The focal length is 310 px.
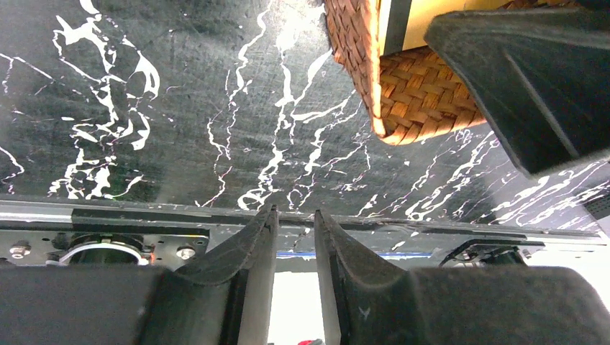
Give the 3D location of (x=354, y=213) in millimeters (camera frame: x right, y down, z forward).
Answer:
(64, 44, 364)

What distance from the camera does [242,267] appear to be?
0.075 meters

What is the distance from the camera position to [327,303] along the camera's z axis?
0.089 m

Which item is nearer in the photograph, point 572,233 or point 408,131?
point 408,131

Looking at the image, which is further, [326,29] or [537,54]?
[326,29]

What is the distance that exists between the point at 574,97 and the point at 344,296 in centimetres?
11.3

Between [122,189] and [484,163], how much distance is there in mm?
355

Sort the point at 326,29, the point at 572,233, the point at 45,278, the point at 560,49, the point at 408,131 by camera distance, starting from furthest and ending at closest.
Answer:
the point at 572,233, the point at 326,29, the point at 408,131, the point at 560,49, the point at 45,278

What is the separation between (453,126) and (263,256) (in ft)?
0.371

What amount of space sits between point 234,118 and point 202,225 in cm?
15.7

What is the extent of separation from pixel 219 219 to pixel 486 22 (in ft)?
0.930

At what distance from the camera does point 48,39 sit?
162 mm

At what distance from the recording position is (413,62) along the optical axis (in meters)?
0.179

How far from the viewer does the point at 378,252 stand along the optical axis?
47.6 cm

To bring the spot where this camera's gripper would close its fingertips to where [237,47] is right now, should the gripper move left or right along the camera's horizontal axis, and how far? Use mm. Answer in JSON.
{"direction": "left", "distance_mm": 35}

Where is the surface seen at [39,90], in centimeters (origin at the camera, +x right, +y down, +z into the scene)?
(-15.5, -5.0, 18.3)

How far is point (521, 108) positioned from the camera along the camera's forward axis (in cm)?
12.5

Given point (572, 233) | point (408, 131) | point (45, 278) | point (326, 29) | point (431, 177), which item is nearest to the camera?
point (45, 278)

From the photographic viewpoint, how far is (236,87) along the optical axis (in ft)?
0.672

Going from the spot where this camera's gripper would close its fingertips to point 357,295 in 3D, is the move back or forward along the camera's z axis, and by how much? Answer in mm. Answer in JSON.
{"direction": "back", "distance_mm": 103}

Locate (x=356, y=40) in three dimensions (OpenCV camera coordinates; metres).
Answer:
(0.025, -0.059, 0.134)

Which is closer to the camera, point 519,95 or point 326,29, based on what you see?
point 519,95

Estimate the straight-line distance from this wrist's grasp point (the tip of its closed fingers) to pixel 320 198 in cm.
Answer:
17.7

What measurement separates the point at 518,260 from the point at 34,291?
2.200 ft

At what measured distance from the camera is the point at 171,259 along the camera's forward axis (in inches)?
14.48

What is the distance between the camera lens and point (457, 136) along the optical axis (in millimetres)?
286

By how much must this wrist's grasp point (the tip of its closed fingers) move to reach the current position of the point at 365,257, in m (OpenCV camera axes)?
(0.020, 0.004, -0.066)
